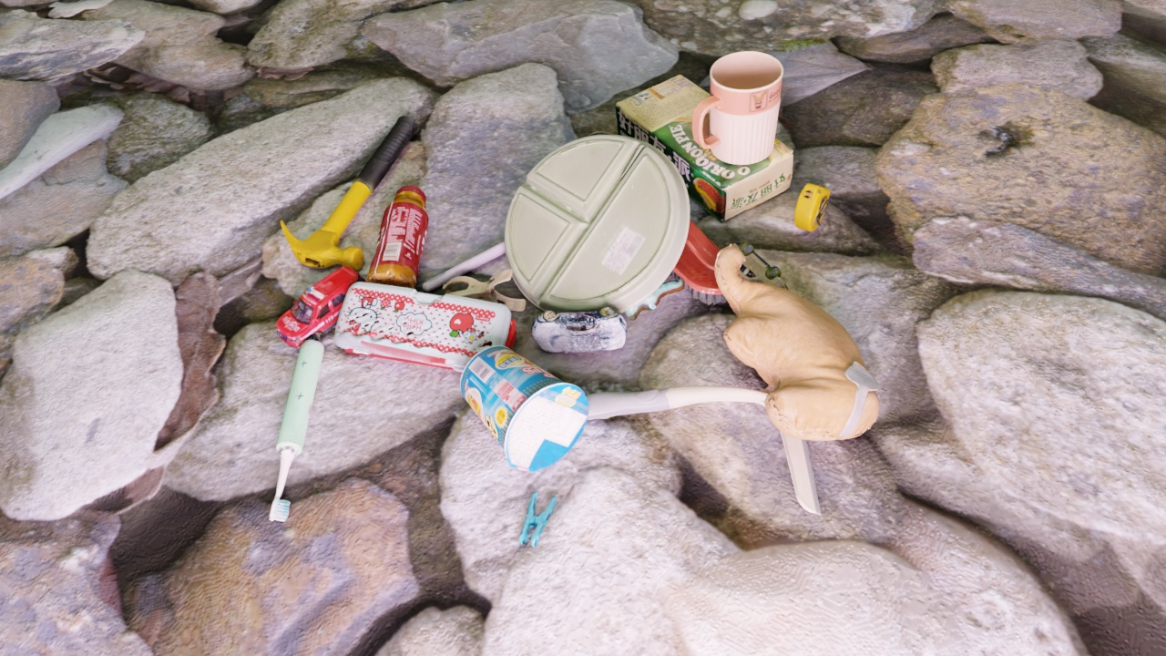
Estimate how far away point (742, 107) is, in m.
0.95
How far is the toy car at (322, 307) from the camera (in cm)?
97.9
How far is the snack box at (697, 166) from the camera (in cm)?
109.9
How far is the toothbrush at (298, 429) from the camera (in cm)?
87.4
